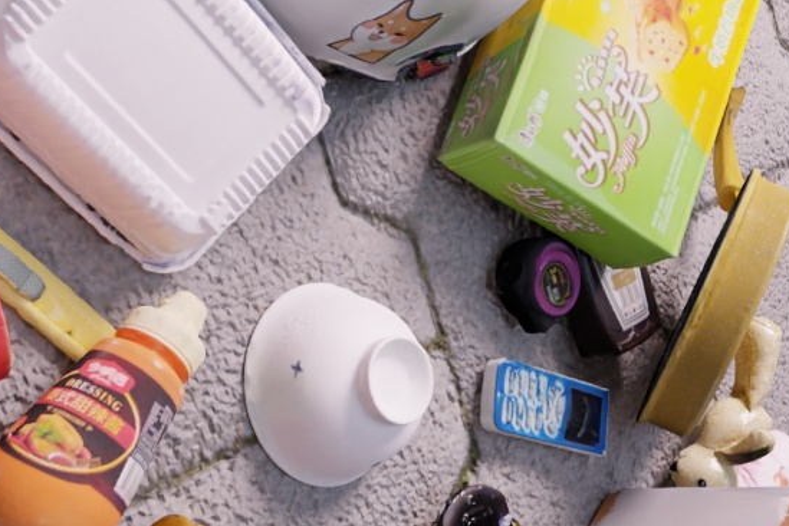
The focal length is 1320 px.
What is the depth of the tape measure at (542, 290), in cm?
88.4
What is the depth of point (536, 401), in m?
0.888
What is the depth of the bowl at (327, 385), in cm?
74.4
